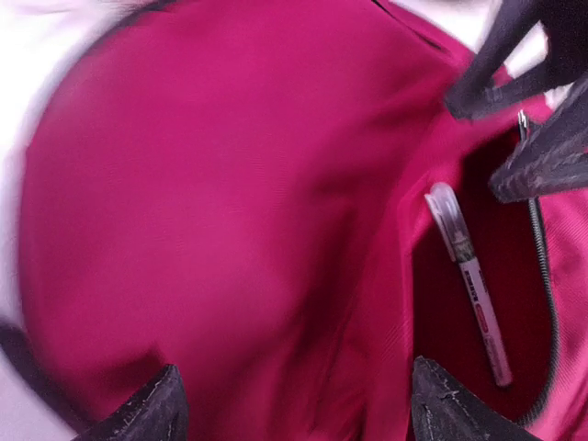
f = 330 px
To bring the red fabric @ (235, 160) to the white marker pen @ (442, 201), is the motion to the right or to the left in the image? right
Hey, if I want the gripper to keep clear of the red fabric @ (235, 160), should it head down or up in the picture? down
